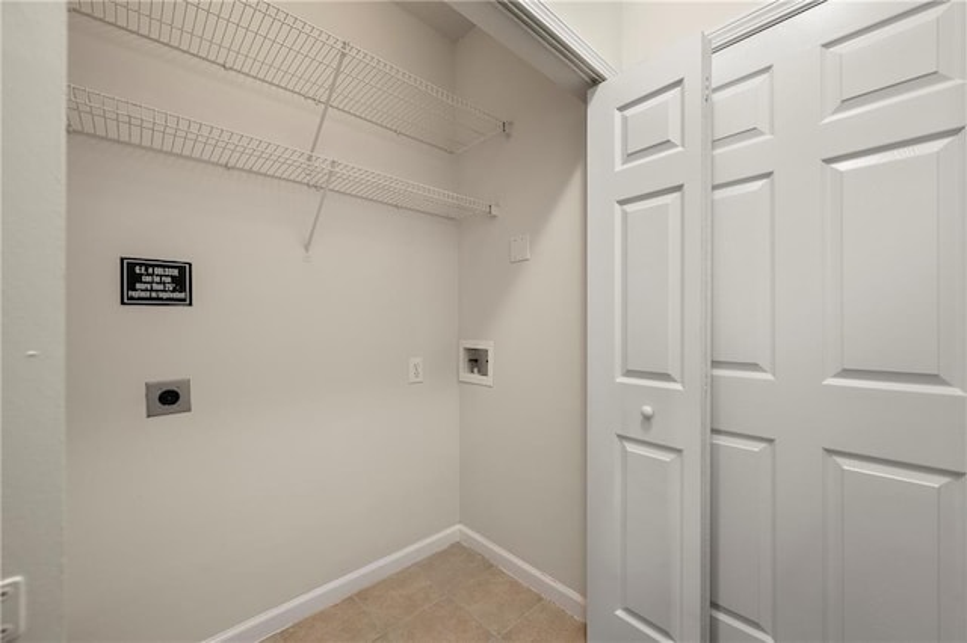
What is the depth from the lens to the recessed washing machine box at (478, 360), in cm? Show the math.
Opposite edges: (476, 340), (476, 384)
True span across the view ≈ 22.6 cm
Span in pixels = 384 - 340 = 44 px
Focal length ≈ 390 px
Distance = focal length * true span / span in pixels = 390 * 22.6 / 44 = 200.3 cm
